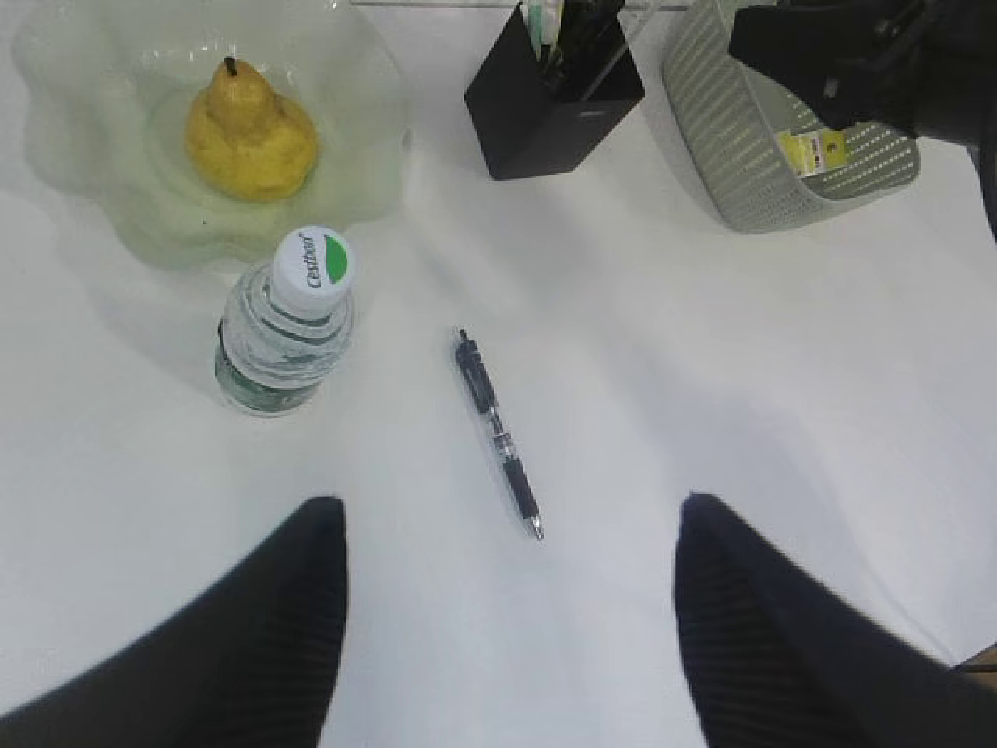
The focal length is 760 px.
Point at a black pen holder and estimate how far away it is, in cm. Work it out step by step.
Location: (535, 133)
Edge pixels: (480, 67), (601, 137)
Apparent size = √((601 − 480)² + (137 − 67)²) = 140 px
Physical size ≈ 9.9 cm
Distance = focal length × physical size ÷ apparent size = 760 × 9.9 ÷ 140 = 53.7 cm
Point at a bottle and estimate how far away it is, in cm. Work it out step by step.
Location: (285, 326)
Edge pixels: (237, 283), (338, 357)
Apparent size = √((338 − 237)² + (357 − 283)²) = 125 px
Physical size ≈ 5.7 cm
Distance = focal length × physical size ÷ apparent size = 760 × 5.7 ÷ 125 = 34.7 cm
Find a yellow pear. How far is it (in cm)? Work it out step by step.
Location: (251, 141)
Edge pixels: (216, 186), (280, 97)
Apparent size = √((280 − 216)² + (186 − 97)²) = 110 px
Physical size ≈ 6.6 cm
Distance = focal length × physical size ÷ apparent size = 760 × 6.6 ÷ 110 = 45.6 cm
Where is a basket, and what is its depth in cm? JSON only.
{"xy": [728, 108], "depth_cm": 59.4}
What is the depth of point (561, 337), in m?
0.56
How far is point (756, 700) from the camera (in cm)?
8.9
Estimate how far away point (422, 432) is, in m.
0.49
